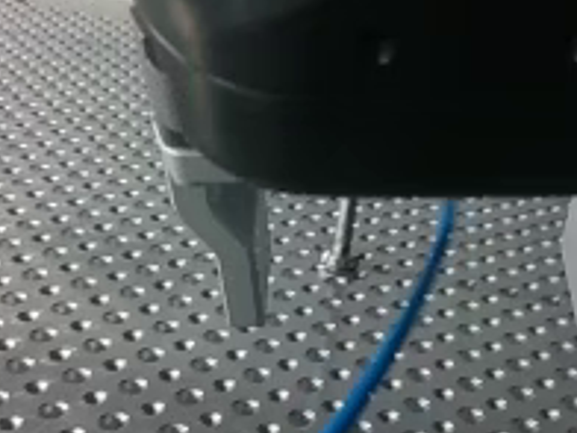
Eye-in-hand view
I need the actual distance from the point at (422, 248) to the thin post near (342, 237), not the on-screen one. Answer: Around 52 millimeters
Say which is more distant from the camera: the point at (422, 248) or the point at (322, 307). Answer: The point at (422, 248)
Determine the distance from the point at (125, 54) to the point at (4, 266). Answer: Around 313 millimeters
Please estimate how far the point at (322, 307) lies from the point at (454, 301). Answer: Around 62 millimeters
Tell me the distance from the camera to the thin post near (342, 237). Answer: Around 404 millimeters
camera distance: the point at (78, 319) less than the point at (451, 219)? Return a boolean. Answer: True
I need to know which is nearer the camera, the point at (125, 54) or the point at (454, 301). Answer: The point at (454, 301)
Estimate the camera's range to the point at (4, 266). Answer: Around 376 millimeters
